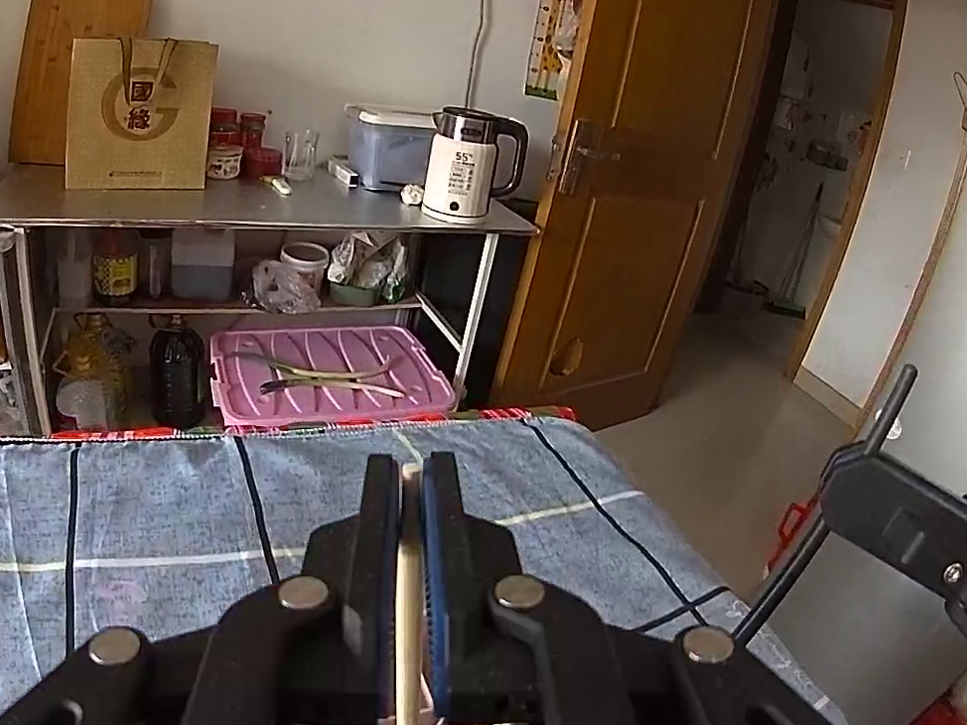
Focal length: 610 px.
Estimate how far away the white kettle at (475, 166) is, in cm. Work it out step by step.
Real span ≈ 23.0 cm
Edges: (469, 218), (482, 112)
Span in the image = √((482 - 469)² + (218 - 112)²) = 107 px
Depth = focal length × real span / span in the image = 610 × 23.0 / 107 = 131.1 cm
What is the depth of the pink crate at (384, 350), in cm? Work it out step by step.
Real span ≈ 53.1 cm
Edges: (214, 380), (438, 371)
Span in the image = √((438 - 214)² + (380 - 371)²) = 224 px
Depth = focal length × real span / span in the image = 610 × 53.1 / 224 = 144.6 cm
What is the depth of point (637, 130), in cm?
141.2
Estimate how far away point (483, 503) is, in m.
0.559
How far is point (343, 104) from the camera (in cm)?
153.2
